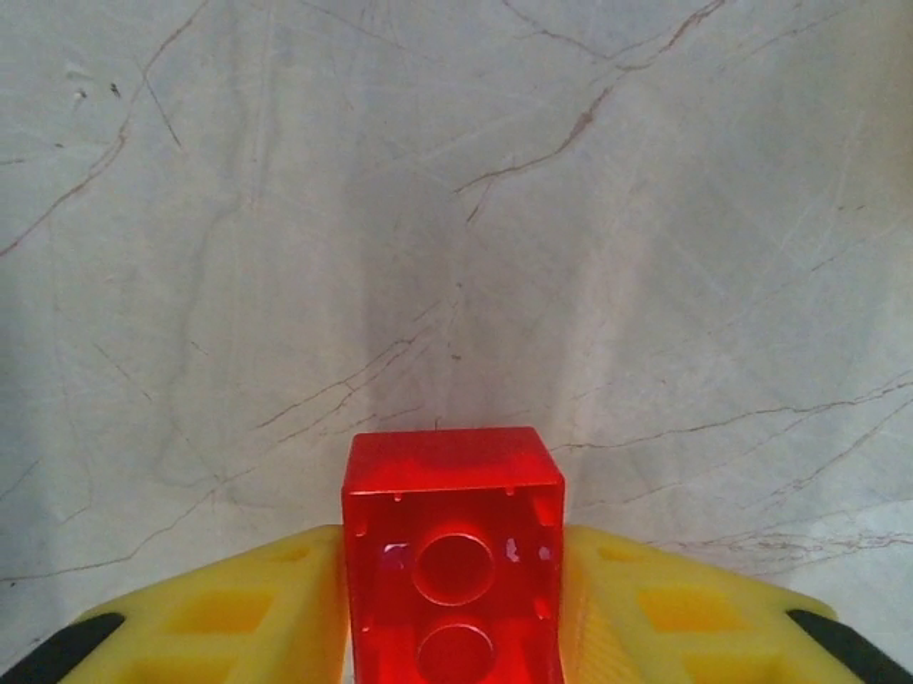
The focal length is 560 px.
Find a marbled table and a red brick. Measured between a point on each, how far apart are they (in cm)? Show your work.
Marbled table: pixel (457, 214), depth ≈ 9.3 cm
Red brick: pixel (455, 563), depth ≈ 8.4 cm
Gap in the image plane ≈ 5.5 cm
Depth gap = 9.3 − 8.4 = 0.9 cm
Total distance = √(gap in the image plane² + depth gap²) = √(5.5² + 0.9²) = 5.6 cm
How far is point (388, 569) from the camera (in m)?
0.083
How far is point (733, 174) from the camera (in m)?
0.095
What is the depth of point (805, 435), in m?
0.108
